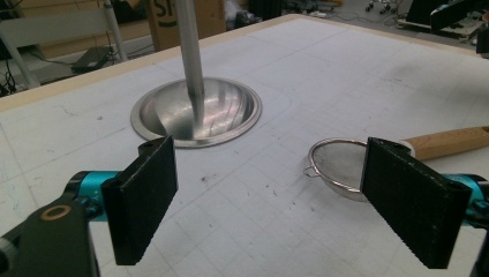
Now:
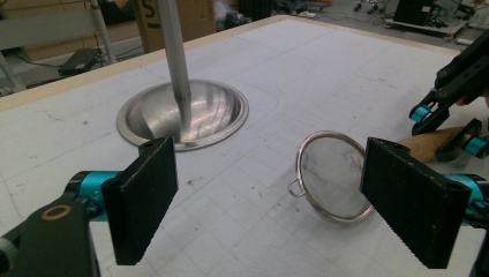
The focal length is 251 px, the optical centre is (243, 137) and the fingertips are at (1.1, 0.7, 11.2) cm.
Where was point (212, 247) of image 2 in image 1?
[227, 244]
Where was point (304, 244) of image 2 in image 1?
[320, 244]
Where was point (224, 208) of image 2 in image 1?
[238, 205]
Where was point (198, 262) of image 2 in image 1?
[213, 259]
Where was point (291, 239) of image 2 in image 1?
[306, 238]
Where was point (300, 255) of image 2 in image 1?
[316, 255]
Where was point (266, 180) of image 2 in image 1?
[281, 179]
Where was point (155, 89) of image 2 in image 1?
[167, 86]
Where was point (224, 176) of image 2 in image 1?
[238, 173]
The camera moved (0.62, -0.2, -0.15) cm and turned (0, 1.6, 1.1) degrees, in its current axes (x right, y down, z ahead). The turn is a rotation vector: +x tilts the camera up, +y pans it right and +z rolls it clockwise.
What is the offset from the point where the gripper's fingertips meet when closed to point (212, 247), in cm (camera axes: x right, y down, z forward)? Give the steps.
Same point in image 1: (227, 244)
Lens distortion: small
Corrected for the turn = (227, 244) rotated by (0, -1.6, -1.1) degrees = (222, 245)
Parallax in x = 222 - 212 = 10 px
Pixels from centre = 222 - 243 = -21 px
Depth = (focal length × move right - pixels from centre × move ahead) / parallax = (251 × 0.62 - (-21) × (-0.15)) / 10 = (155.62 - 3.15) / 10 = 152.47 / 10 = 15.2 cm
Right of the camera = (x - centre x) × depth / focal length = (212 - 243) × 15.2 / 251 = -1.9 cm
Down from the camera = (y - centre y) × depth / focal length = (247 - 137) × 15.2 / 251 = 6.7 cm
From the fingertips = (right, down, depth) - fingertips = (-1.9, 6.7, 15.2) - (1.1, 0.7, 11.2) = (-3.0, 6.0, 4.0) cm
Between the fingers? no
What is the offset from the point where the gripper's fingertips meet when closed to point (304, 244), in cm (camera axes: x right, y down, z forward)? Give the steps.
Same point in image 1: (320, 244)
Lens distortion: small
Corrected for the turn = (320, 244) rotated by (0, -1.6, -1.1) degrees = (314, 242)
Parallax in x = 314 - 304 = 10 px
Pixels from centre = 314 - 243 = 71 px
Depth = (focal length × move right - pixels from centre × move ahead) / parallax = (251 × 0.62 - 71 × (-0.15)) / 10 = (155.62 - (-10.65)) / 10 = 166.27 / 10 = 16.6 cm
Right of the camera = (x - centre x) × depth / focal length = (304 - 243) × 16.6 / 251 = 4.0 cm
Down from the camera = (y - centre y) × depth / focal length = (244 - 137) × 16.6 / 251 = 7.1 cm
From the fingertips = (right, down, depth) - fingertips = (4.0, 7.1, 16.6) - (1.1, 0.7, 11.2) = (2.9, 6.4, 5.4) cm
Between the fingers? no
